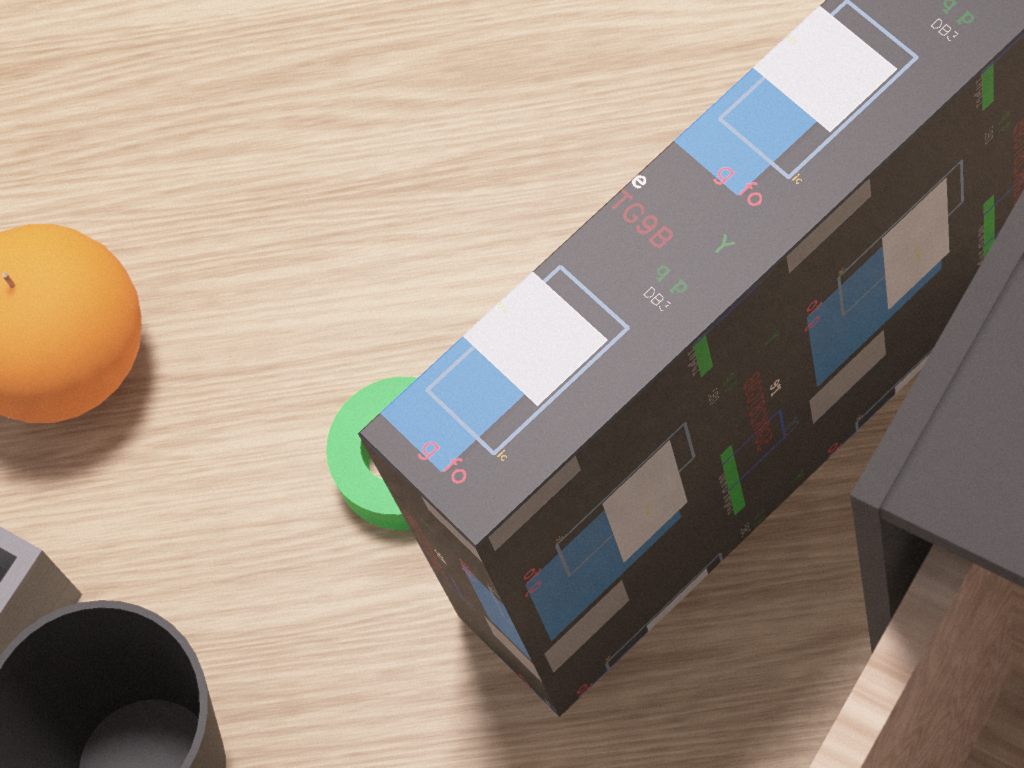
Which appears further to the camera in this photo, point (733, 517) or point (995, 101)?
point (733, 517)

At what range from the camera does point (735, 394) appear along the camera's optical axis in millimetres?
1045

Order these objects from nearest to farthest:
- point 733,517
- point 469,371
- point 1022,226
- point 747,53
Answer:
point 1022,226 → point 469,371 → point 733,517 → point 747,53

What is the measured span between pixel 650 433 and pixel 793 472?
0.517 feet

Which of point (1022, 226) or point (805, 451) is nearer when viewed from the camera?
point (1022, 226)

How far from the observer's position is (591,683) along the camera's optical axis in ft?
3.772

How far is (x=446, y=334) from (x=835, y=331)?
0.207 metres

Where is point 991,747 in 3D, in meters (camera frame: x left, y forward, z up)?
(-0.105, 0.636, -0.080)

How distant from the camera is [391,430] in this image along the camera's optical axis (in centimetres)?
98.7

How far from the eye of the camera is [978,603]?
21.90 inches

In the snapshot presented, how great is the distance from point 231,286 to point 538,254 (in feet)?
0.438

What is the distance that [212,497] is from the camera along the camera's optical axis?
1.210m

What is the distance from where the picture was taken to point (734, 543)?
1.161 m

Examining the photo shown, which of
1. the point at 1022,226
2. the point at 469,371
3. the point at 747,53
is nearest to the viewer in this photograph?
the point at 1022,226

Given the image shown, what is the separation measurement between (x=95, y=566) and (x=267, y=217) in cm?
17.0

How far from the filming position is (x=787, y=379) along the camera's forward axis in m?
1.075

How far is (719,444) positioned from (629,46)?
258 mm

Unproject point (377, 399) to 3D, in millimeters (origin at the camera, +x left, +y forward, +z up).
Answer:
(55, 1195, -6)

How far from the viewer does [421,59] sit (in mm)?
1276

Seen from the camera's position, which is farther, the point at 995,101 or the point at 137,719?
the point at 137,719

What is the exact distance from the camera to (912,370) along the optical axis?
1.175 m

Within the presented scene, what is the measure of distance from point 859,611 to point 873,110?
0.234 meters

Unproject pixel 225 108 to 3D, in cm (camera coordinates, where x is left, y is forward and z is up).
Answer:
(12.6, 128.1, 12.2)
